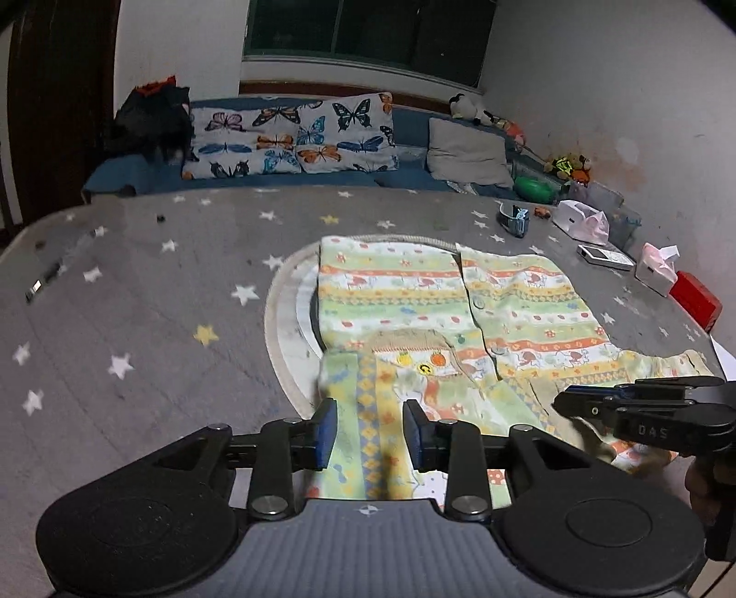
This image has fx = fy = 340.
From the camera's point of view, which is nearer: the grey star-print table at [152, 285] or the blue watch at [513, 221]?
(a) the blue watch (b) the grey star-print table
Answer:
b
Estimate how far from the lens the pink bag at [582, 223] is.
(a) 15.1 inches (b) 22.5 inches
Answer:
b
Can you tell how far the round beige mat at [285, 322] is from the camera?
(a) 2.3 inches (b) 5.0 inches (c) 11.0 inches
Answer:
c
